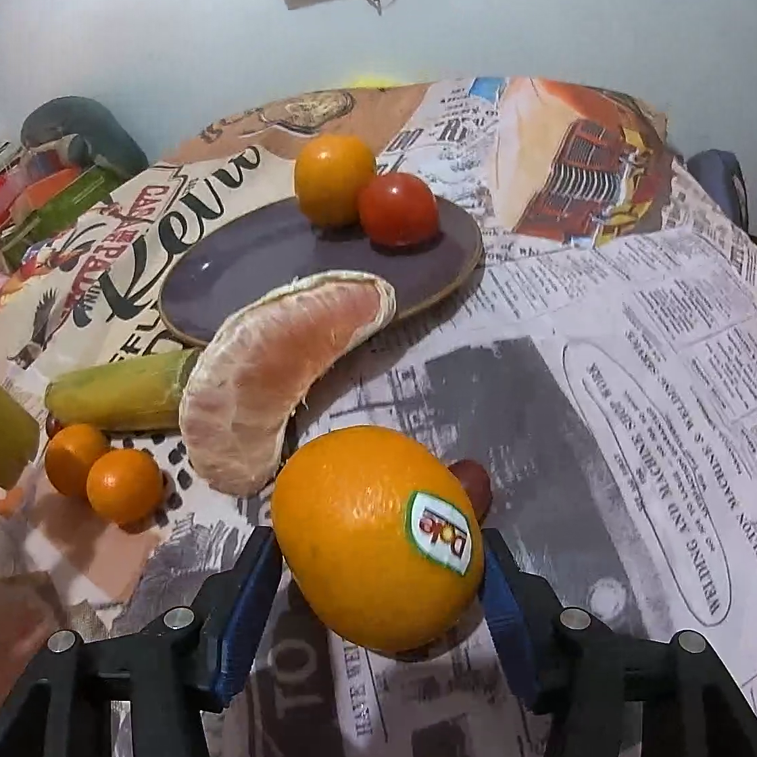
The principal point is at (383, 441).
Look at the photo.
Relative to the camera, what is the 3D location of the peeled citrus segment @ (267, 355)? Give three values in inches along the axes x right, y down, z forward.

[-1.5, -1.2, 5.9]

